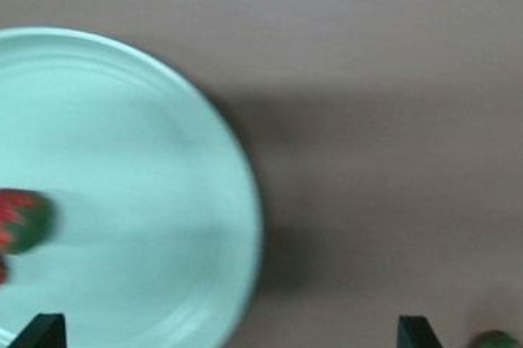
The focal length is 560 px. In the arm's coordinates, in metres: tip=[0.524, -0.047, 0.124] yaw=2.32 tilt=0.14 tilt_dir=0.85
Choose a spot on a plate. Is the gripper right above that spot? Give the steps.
Plate: at (70, 116)
Where the gripper would land: (244, 196)
Offset right in the image ~ -0.087 m
Offset up in the image ~ 0.036 m
Image right, in the arm's axes = (cos(yaw), sin(yaw)) = (cos(2.32), sin(2.32)) = (-0.681, 0.732)
Image up, in the arm's axes = (-sin(yaw), cos(yaw)) = (-0.732, -0.681)
Move = offset right * image right + offset up * image up = -0.087 * (-0.681, 0.732) + 0.036 * (-0.732, -0.681) = (0.033, -0.088) m
Target = tip + move = (0.524, -0.047) + (0.033, -0.088) = (0.557, -0.135) m
Length of the move = sqrt(0.033**2 + (-0.088)**2) = 0.094 m
Lined up (within 0.02 m)? 0.094 >= 0.02, so no
